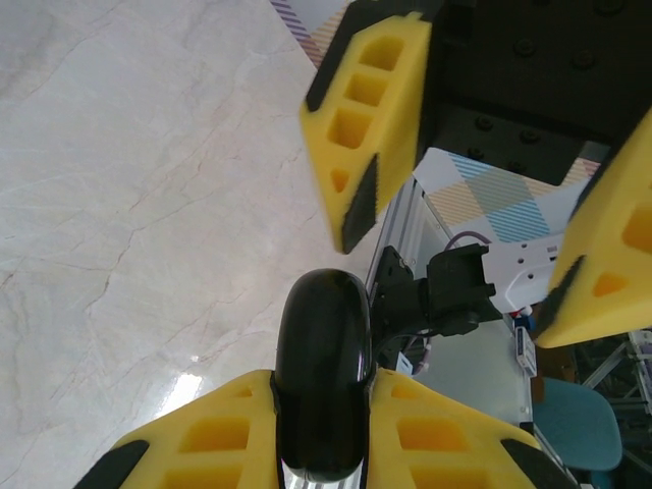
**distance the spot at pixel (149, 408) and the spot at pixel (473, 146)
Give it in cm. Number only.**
25.7

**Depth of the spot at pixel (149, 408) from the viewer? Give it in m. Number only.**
0.269

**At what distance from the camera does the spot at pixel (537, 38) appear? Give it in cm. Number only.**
11.4

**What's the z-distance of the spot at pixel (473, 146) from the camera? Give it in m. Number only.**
0.154

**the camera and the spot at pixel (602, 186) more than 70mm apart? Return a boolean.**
True

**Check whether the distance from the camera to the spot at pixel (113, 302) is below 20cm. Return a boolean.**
False

